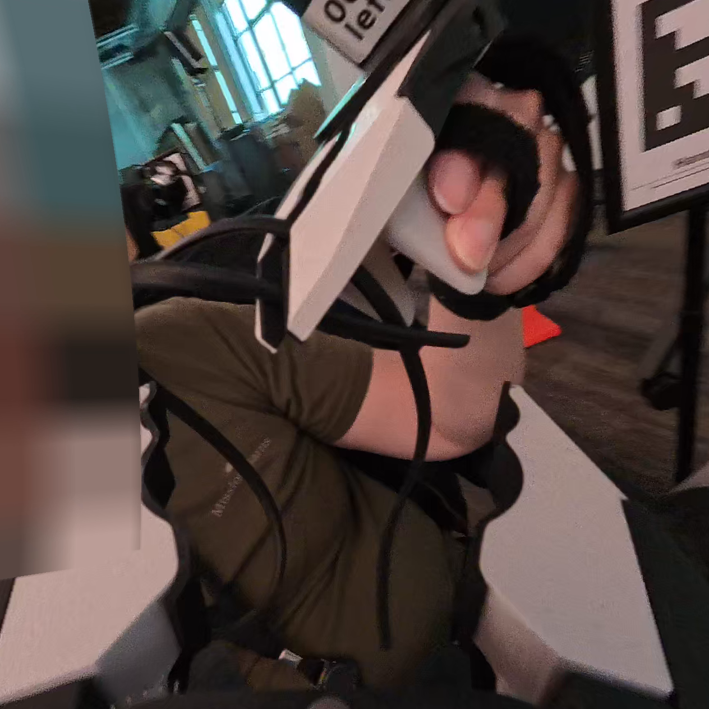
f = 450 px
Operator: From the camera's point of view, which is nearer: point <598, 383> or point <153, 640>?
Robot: Point <153, 640>.
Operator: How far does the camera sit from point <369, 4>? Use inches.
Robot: 8 inches.
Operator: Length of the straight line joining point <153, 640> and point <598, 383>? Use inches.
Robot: 67 inches.
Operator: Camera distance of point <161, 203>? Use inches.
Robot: 103 inches.
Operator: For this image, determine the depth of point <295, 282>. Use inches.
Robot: 4 inches.
